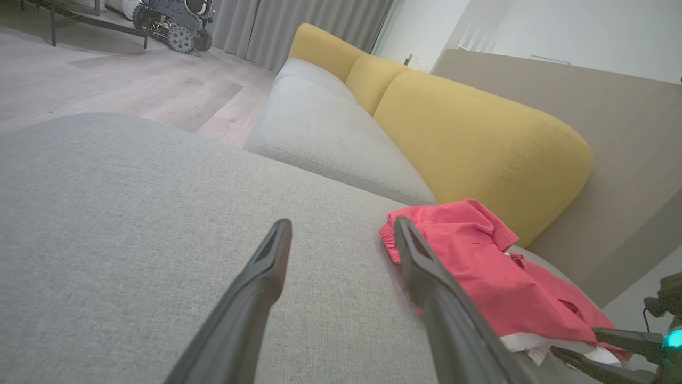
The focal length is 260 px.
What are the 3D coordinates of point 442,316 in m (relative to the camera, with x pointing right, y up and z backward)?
(0.027, -0.030, -0.068)

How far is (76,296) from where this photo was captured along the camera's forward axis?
0.16 m

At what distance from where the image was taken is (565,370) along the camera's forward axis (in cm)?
30.2

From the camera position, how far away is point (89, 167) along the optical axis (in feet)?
0.84

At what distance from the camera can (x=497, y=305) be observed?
26.1cm

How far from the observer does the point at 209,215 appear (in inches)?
10.43

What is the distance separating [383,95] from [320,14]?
221.4 centimetres

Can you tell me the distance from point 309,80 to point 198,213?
144.8cm

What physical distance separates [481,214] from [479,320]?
1.242 ft

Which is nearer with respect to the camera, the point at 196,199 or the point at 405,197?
the point at 196,199

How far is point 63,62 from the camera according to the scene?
3.805 feet

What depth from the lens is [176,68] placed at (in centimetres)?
179.4

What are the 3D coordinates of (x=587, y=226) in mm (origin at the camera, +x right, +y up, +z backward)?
(692, -62, -706)

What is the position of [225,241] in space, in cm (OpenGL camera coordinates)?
(-10.9, -3.5, -24.5)

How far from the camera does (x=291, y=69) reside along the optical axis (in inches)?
68.43

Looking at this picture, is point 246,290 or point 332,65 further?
point 332,65

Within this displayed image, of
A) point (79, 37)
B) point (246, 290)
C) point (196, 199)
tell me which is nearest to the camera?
point (246, 290)

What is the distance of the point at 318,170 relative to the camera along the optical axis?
0.62 metres

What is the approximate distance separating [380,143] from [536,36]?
122.3 centimetres

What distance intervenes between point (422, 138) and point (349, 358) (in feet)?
3.16

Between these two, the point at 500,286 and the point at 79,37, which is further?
the point at 79,37

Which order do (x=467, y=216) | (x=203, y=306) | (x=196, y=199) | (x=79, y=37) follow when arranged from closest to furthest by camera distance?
(x=203, y=306) < (x=196, y=199) < (x=467, y=216) < (x=79, y=37)

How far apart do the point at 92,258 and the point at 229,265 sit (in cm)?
9.6
